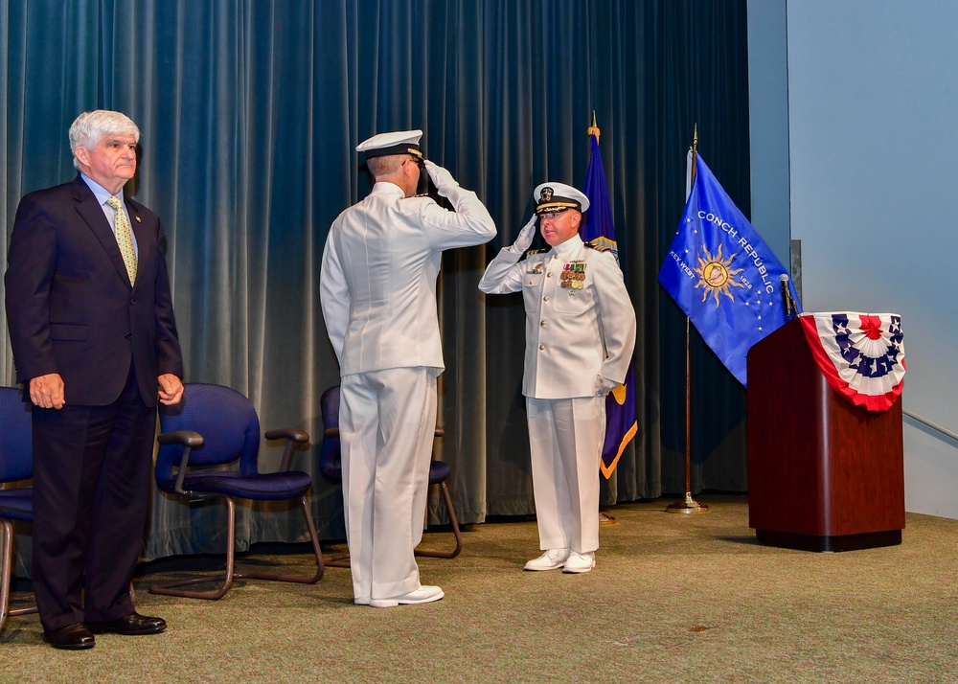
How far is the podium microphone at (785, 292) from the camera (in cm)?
585.5
